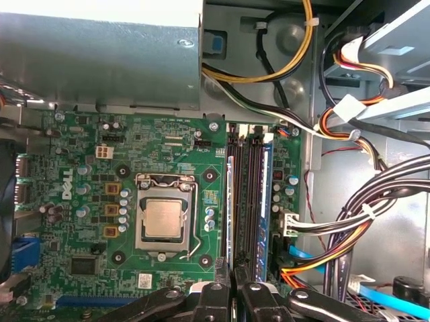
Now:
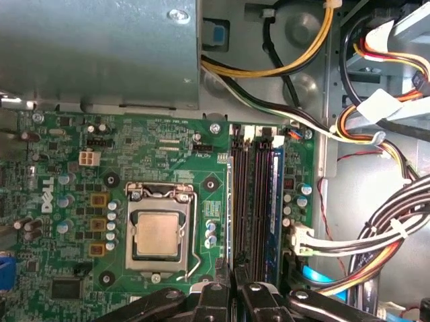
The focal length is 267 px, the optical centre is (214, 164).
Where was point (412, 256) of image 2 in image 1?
[389, 241]
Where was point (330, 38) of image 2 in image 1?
[316, 48]
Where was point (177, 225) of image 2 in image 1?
[180, 211]
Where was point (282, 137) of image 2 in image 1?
[272, 134]
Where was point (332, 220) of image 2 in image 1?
[317, 208]
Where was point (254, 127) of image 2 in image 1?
[248, 125]
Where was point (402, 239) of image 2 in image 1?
[371, 220]
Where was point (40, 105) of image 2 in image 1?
[61, 106]
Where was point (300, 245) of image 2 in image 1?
[287, 227]
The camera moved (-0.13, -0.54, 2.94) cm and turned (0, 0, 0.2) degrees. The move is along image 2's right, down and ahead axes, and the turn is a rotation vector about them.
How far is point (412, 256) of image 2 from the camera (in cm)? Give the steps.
In image 1: (389, 241)
Lens distortion: small
With the camera's turn undone = (389, 241) rotated by (0, 0, -0.2) degrees = (389, 240)
Shift in x = 389 − 412 = -23 px
Pixels from centre = 389 − 214 = 175 px
Depth = (focal length × move right − pixels from centre × move ahead) / shift = (267 × (-0.13) − 175 × 2.94) / (-23) = (-34.71 − 514.5) / (-23) = -549.21 / (-23) = 23.9 cm
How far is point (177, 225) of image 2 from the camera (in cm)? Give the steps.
In image 1: (180, 211)
Lens distortion: small
With the camera's turn undone = (180, 211) rotated by (0, 0, -0.2) degrees = (180, 211)
Shift in y = 211 − 225 = -14 px
Pixels from centre = 211 − 164 = 47 px
Depth = (focal length × move down − pixels from centre × move ahead) / shift = (267 × (-0.54) − 47 × 2.94) / (-14) = (-144.18 − 138.18) / (-14) = -282.36 / (-14) = 20.2 cm
